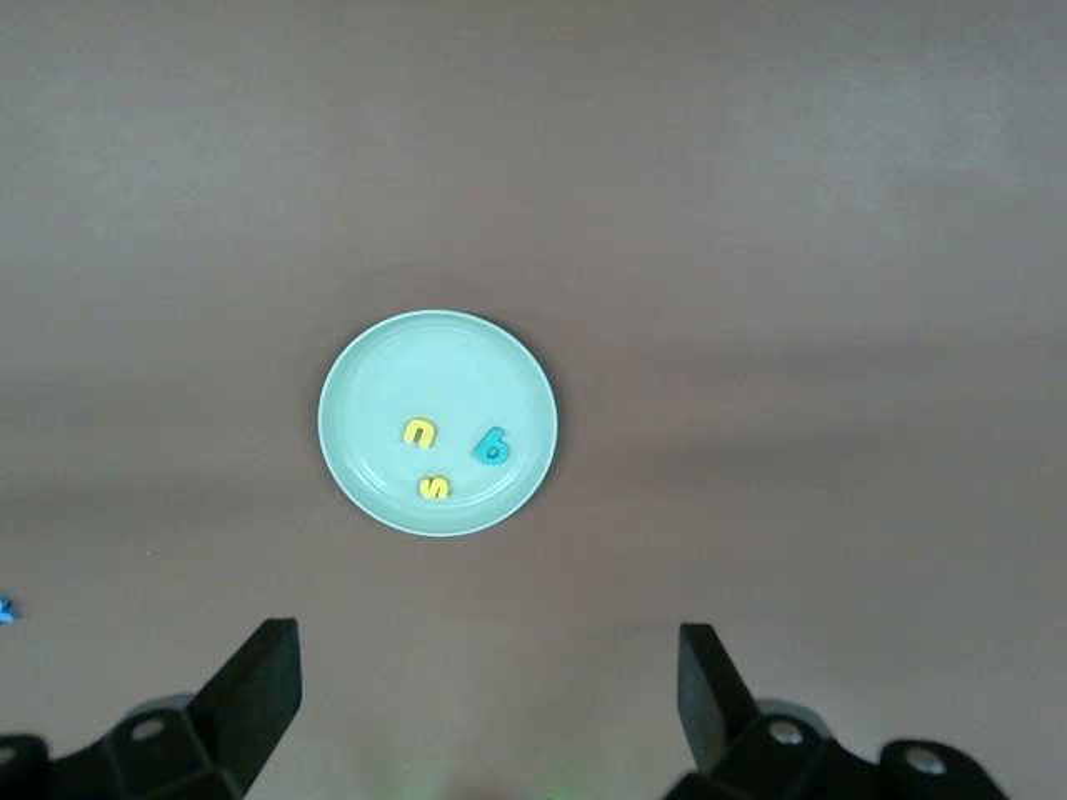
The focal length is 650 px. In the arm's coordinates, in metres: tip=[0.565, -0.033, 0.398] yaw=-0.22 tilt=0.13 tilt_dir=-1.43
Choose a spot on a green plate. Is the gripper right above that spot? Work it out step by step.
Green plate: at (382, 390)
Spot straight below the gripper: (498, 364)
Error right in the image ≈ -0.100 m
Error up in the image ≈ -0.020 m
Image right, in the arm's axes = (cos(yaw), sin(yaw)) = (cos(-0.22), sin(-0.22)) = (0.976, -0.218)
Image up, in the arm's axes = (-sin(yaw), cos(yaw)) = (0.218, 0.976)
Move = error right * image right + error up * image up = -0.100 * (0.976, -0.218) + (-0.020) * (0.218, 0.976) = (-0.102, 0.002) m
Goal = tip + move = (0.565, -0.033) + (-0.102, 0.002) = (0.463, -0.031) m
Distance to move = sqrt((-0.102)^2 + 0.002^2) = 0.102 m
Lined up (within 0.02 m)? 0.102 >= 0.02, so no
